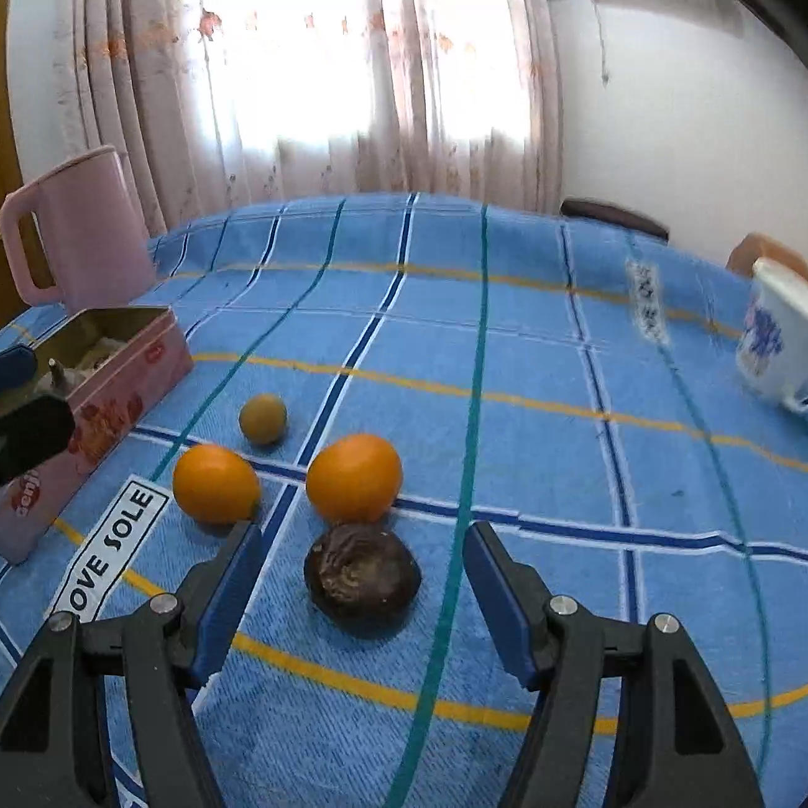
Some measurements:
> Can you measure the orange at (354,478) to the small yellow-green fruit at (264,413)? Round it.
approximately 7 cm
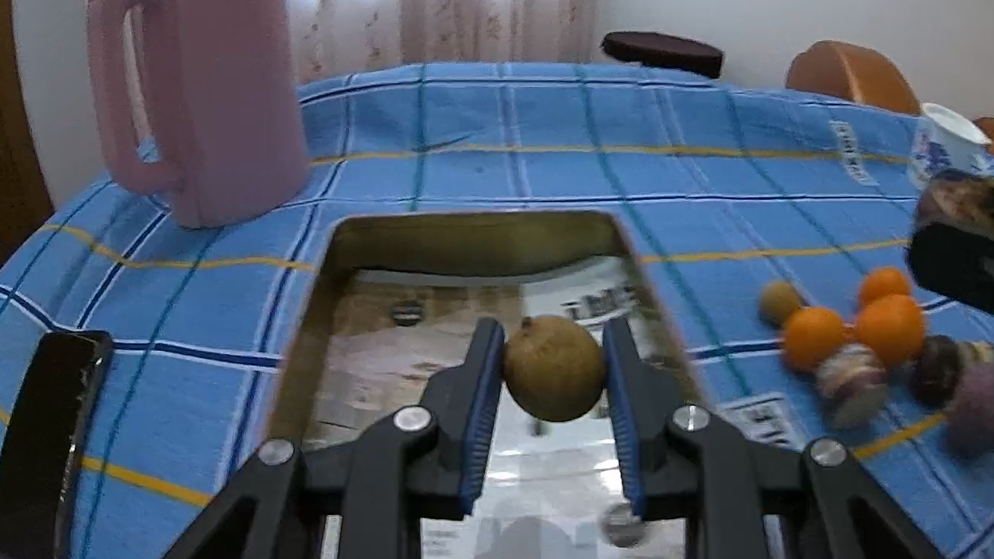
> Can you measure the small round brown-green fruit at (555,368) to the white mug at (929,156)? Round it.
approximately 54 cm
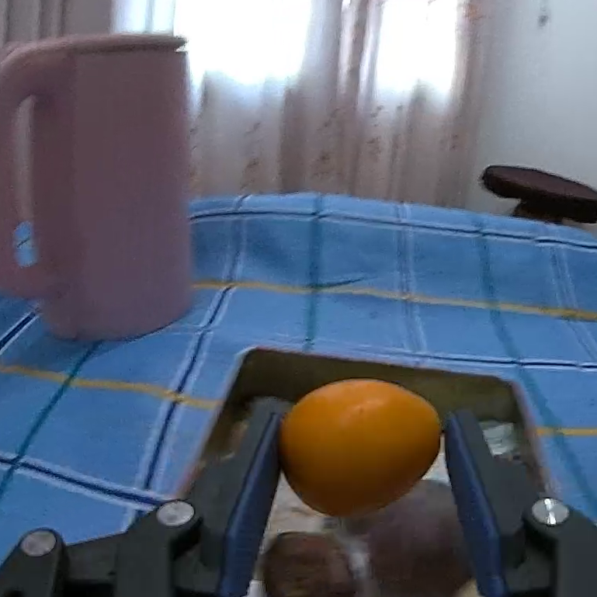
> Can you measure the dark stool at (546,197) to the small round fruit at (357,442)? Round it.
approximately 208 cm
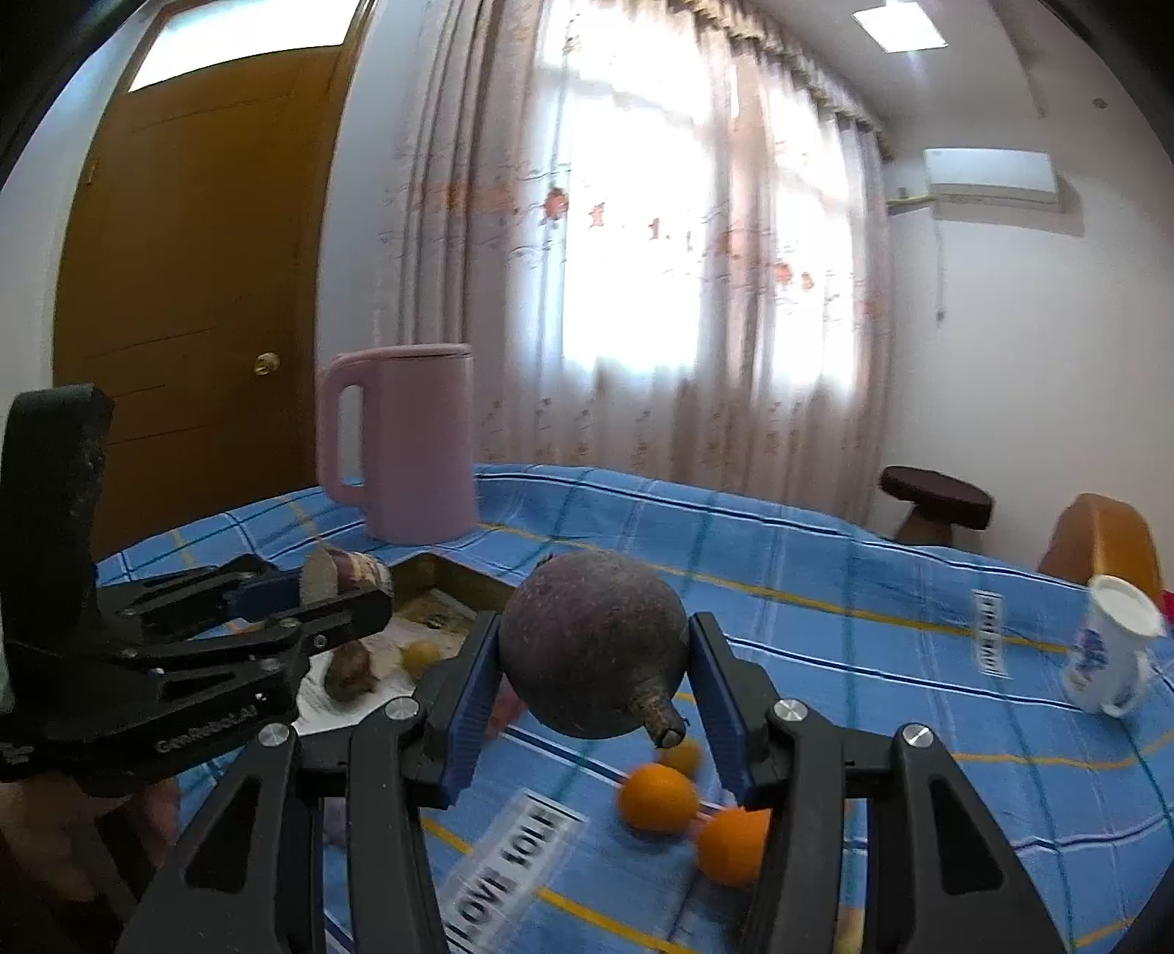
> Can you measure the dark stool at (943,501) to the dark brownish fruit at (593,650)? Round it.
approximately 204 cm
